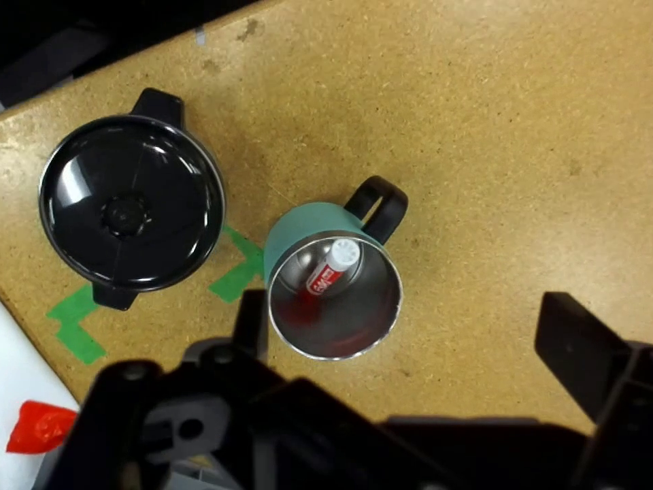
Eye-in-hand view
Q1. Give me the range from the camera to the thermos at 303,224. (in centimetres)
A1. 34.4 cm

Q2. How far does the camera sit from the red marker at 332,269 in centimetres?
A2. 32.7 cm

Q3. Can you tell how far the spot at 285,97 is from the camera in centimetres?
A3. 39.4 cm

Q4. Let me know the depth of the spot at 193,312. (in centimetres)
A4. 43.2 cm

Q5. Depth check: which is nearer the camera, the spot at 9,124 or the spot at 577,199?
A5. the spot at 9,124

Q6. Can you tell how far the spot at 338,258 is from the camera in centimetres?
A6. 31.4 cm

Q7. I'm wondering how far the red marker at 332,269 is from the thermos at 303,224. (in centimetres)
A7. 4.0 cm

